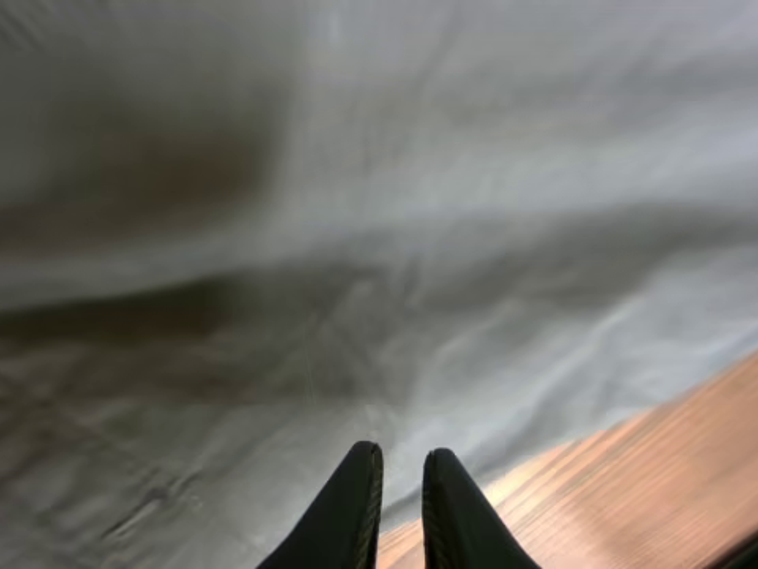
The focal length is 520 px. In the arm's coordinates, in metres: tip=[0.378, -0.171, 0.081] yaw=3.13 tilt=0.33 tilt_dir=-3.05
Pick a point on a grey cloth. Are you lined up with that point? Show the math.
Grey cloth: pixel (300, 228)
Spot straight below the gripper: (320, 282)
Gap right in the picture ≈ -0.005 m
Gap up in the picture ≈ 0.019 m
Picture right, in the arm's axes = (cos(yaw), sin(yaw)) = (cos(3.13), sin(3.13)) = (-1.000, 0.012)
Picture up, in the arm's axes = (-sin(yaw), cos(yaw)) = (-0.012, -1.000)
Move = gap right × picture right + gap up × picture up = -0.005 × (-1.000, 0.012) + 0.019 × (-0.012, -1.000) = (0.005, -0.019) m
Target = tip + move = (0.378, -0.171) + (0.005, -0.019) = (0.383, -0.190) m
Distance to move = √(0.005² + (-0.019)²) = 0.01965 m
Lined up (within 0.02 m)? 0.01965 < 0.02, so yes
